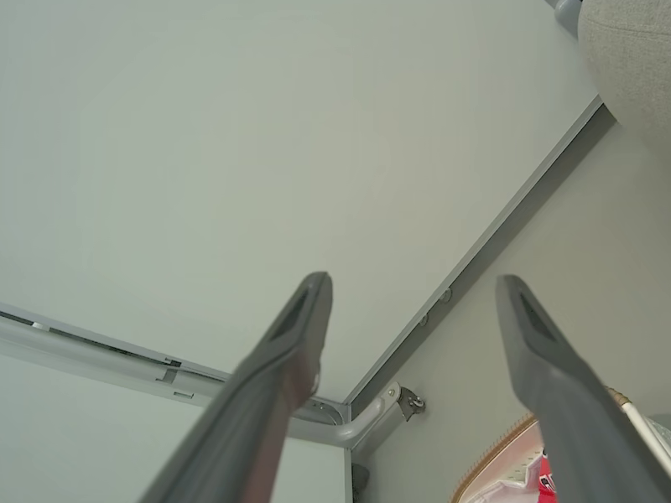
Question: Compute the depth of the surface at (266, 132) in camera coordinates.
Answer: 68.6 centimetres

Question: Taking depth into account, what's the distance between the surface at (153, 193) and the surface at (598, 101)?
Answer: 77.2 centimetres

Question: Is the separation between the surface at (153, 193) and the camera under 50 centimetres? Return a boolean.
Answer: False

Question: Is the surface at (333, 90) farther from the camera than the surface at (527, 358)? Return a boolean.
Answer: True

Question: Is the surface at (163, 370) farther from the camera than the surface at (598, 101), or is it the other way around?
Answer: The surface at (163, 370)

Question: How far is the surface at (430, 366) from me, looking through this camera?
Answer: 89.6 centimetres

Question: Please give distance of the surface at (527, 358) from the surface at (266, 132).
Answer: 65.9 centimetres

